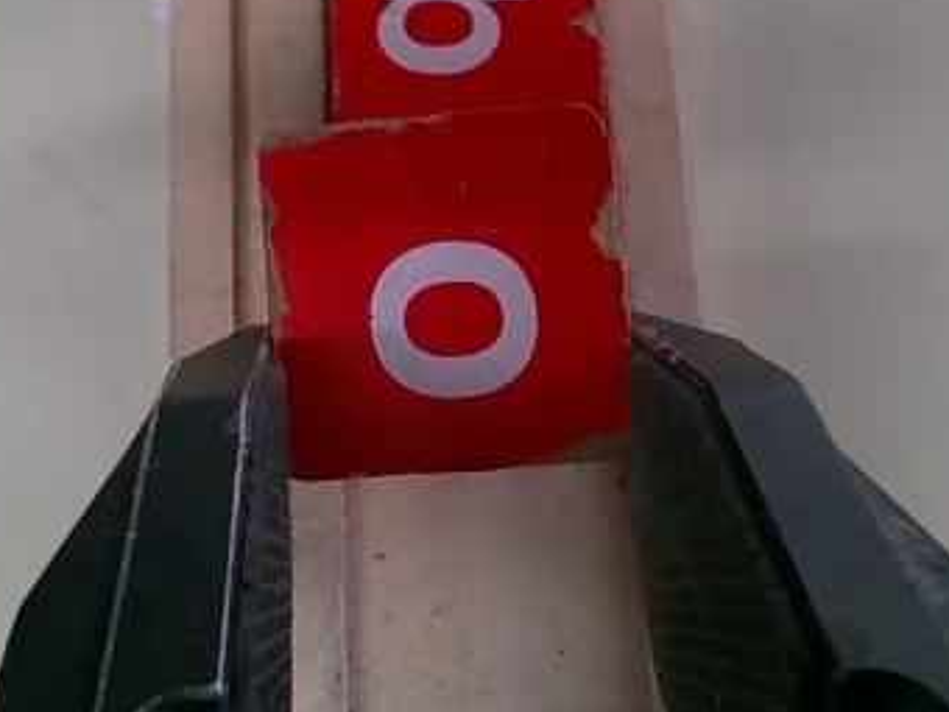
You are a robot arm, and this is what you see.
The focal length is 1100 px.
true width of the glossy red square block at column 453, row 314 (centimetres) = 3.0
